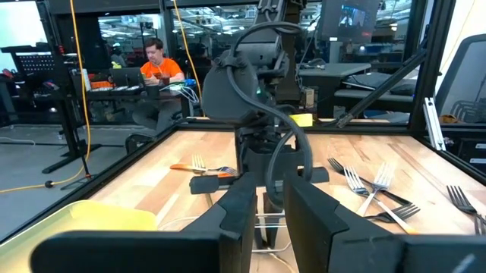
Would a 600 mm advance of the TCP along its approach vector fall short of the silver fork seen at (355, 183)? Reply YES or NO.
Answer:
NO
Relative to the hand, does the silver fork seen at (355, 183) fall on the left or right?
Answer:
right
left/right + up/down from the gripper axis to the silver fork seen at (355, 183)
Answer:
right by 193 mm, down by 177 mm
